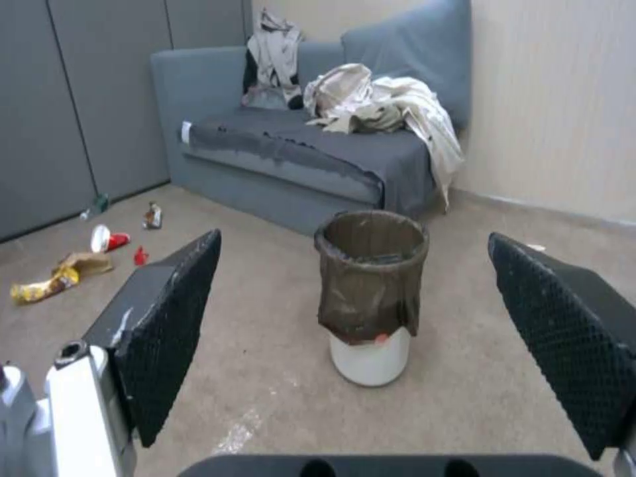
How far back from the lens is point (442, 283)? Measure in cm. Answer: 106 centimeters, roughly.
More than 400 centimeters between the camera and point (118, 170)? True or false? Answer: false
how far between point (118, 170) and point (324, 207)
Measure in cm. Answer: My estimate is 124 centimeters.
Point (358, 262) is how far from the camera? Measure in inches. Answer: It's 25 inches away.
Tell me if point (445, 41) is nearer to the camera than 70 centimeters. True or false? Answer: false
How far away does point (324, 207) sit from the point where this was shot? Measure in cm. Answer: The depth is 125 centimeters.
